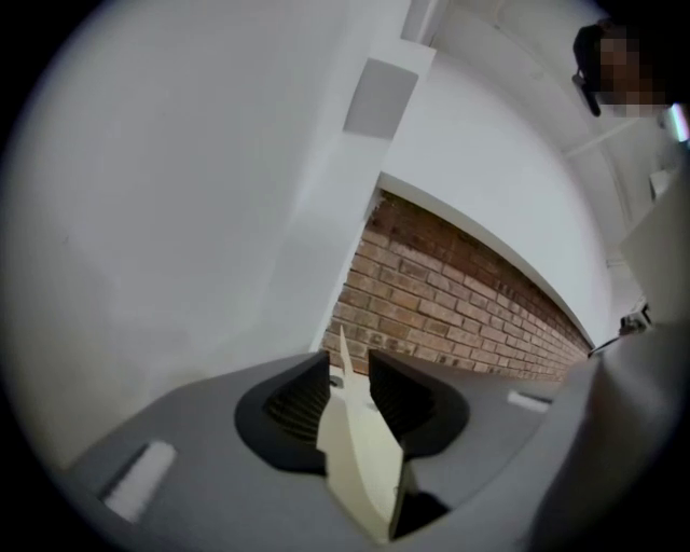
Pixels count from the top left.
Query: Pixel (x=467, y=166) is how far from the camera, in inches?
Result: About 17.8 in
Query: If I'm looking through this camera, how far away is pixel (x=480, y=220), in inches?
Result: About 18.0 in
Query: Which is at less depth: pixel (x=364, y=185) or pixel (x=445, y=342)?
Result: Pixel (x=364, y=185)
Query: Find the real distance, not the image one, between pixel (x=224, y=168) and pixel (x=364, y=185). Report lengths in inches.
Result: About 13.1 in
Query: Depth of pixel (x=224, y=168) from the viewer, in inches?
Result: About 5.9 in
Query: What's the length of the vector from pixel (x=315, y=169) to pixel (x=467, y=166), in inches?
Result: About 22.0 in
